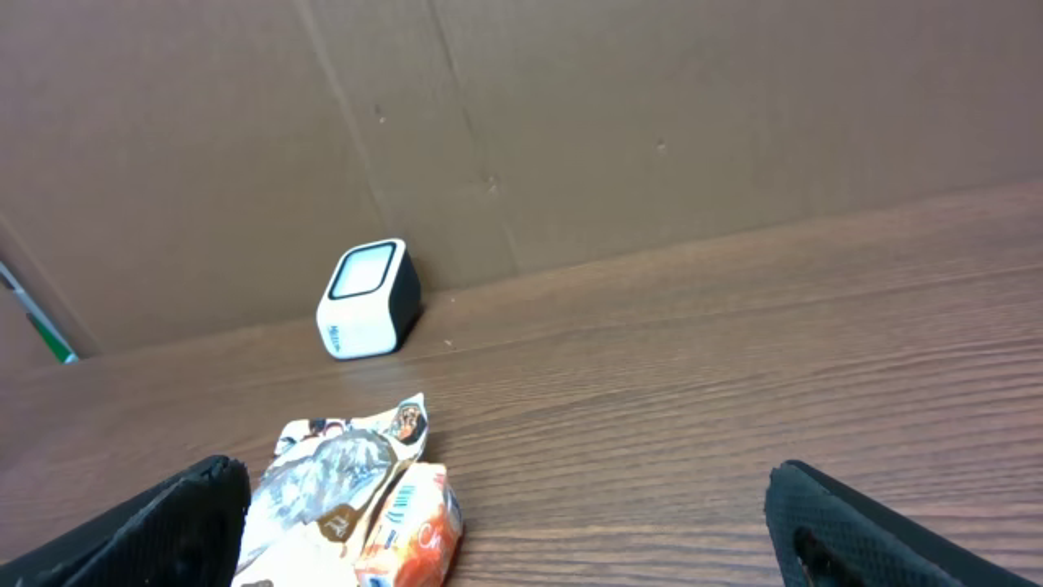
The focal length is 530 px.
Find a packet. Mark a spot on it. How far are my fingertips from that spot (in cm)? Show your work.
Where the fingertips would meet: pixel (515, 485), depth ≈ 9.5 cm
Packet: pixel (411, 545), depth ≈ 27.7 cm
Forward = object depth − fingertip depth = 27.7 − 9.5 = 18.2 cm
Right of the fingertips ≈ -5.5 cm
Down from the fingertips ≈ 9.9 cm
Straight-line distance = √(forward² + right² + down²) = √(18.2² + (-5.5)² + 9.9²) = 21.4 cm
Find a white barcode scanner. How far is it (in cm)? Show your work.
Location: (367, 312)
Edge pixels: (317, 310), (419, 289)
Size in the image = √((419 − 317)² + (310 − 289)²) = 104 px
True size ≈ 11.7 cm
Depth = focal length × true size / size in the image = 530 × 11.7 / 104 = 59.6 cm
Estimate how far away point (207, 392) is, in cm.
62.0
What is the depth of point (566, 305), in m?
0.555
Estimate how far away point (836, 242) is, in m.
0.513
